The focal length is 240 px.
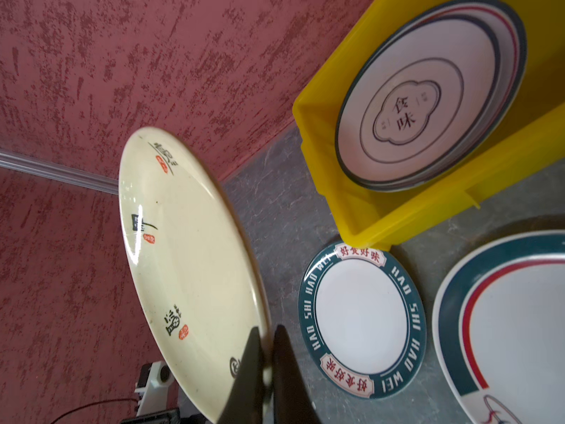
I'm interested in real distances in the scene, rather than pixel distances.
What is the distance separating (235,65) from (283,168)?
0.682 ft

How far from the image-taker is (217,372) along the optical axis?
0.442 ft

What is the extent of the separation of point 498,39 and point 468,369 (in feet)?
0.925

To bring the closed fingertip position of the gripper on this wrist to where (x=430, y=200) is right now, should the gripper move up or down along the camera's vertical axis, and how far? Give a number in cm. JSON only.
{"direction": "up", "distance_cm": 5.7}

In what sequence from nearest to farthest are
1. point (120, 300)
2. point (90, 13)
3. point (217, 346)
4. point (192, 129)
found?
point (217, 346) → point (90, 13) → point (192, 129) → point (120, 300)

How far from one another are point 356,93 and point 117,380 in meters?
0.855

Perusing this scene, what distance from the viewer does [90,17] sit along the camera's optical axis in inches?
12.58

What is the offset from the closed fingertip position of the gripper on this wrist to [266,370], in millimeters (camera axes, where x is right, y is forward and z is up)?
(4, -25, 5)

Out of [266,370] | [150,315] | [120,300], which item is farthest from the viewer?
[120,300]

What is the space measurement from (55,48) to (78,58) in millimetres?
31

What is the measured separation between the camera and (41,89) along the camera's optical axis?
417 mm

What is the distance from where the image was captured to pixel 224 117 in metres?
0.526

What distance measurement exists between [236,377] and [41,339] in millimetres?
787

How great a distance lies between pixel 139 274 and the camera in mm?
166

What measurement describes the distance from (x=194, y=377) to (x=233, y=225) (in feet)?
0.381

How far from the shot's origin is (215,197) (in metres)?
0.081

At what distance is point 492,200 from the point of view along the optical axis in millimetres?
260

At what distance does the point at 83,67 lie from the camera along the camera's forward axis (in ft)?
1.266

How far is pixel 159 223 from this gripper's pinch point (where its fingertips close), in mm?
98

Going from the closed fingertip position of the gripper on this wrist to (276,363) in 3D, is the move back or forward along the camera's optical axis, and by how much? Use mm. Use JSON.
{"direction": "back", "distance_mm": 22}

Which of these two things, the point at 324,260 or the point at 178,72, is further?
the point at 178,72

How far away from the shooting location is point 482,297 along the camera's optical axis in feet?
0.806

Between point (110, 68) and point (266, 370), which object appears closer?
point (266, 370)

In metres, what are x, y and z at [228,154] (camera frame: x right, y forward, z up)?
(-0.155, 0.659, 0.151)

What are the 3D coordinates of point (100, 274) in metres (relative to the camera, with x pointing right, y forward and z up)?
(-0.535, 0.659, -0.171)

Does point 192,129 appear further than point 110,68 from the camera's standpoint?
Yes

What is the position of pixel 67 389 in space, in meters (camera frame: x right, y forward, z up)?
(-0.529, 0.552, -0.410)
